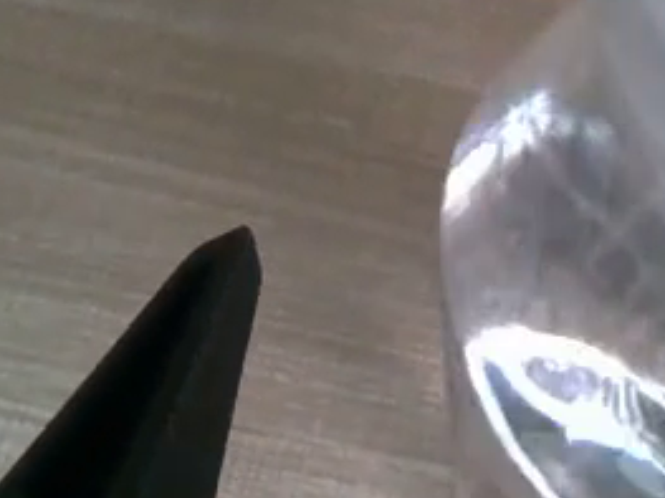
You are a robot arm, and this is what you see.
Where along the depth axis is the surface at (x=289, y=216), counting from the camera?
23.8 centimeters
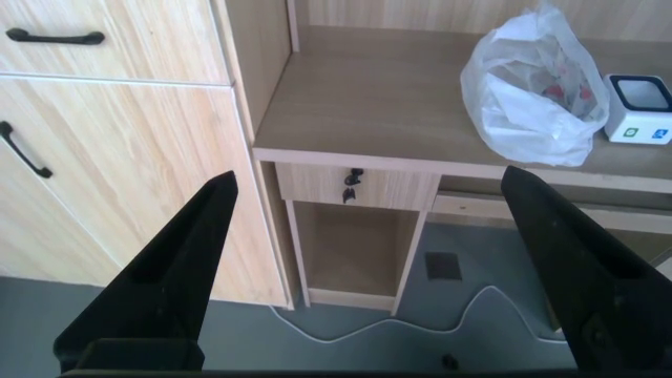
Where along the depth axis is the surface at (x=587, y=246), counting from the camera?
9.0 centimeters
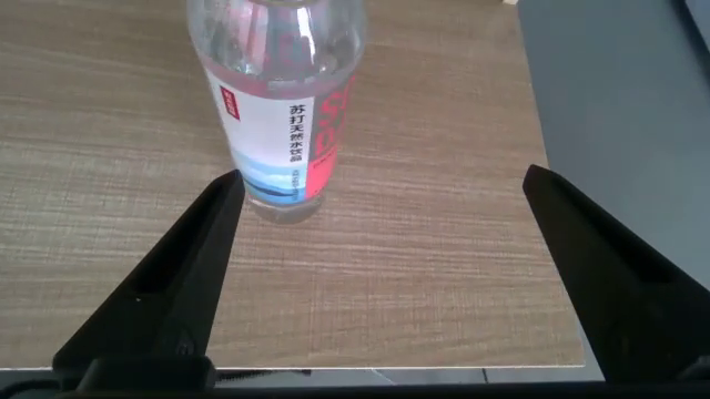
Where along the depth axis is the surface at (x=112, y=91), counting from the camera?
26.1 centimeters
